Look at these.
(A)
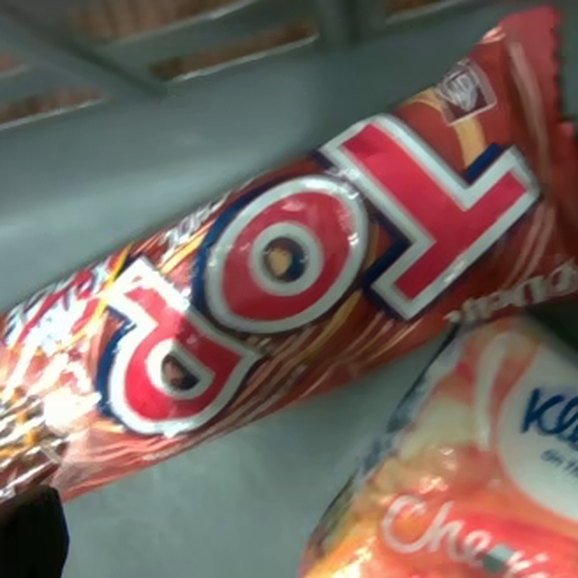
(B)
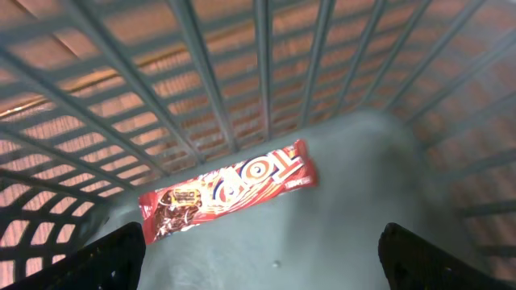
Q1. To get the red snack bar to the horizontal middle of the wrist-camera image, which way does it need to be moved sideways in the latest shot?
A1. right

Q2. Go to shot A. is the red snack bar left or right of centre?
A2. right

